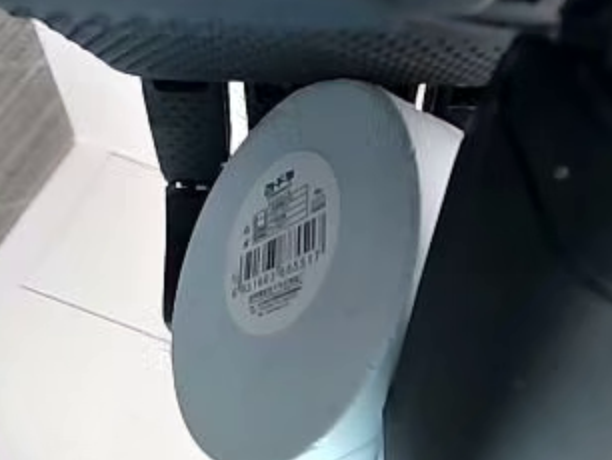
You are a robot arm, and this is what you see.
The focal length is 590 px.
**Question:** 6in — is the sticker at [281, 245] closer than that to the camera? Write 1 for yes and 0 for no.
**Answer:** 1

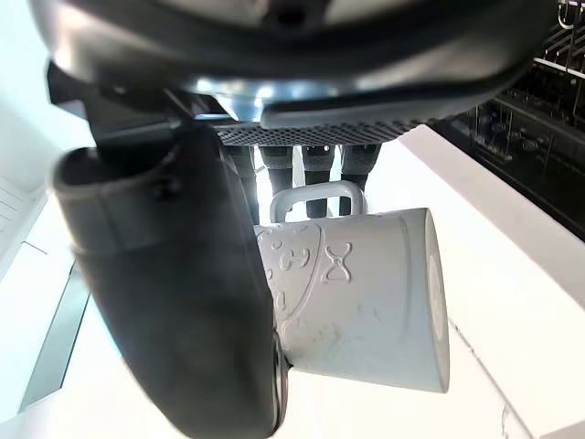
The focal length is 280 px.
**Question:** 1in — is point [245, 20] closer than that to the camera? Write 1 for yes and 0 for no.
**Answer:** 0

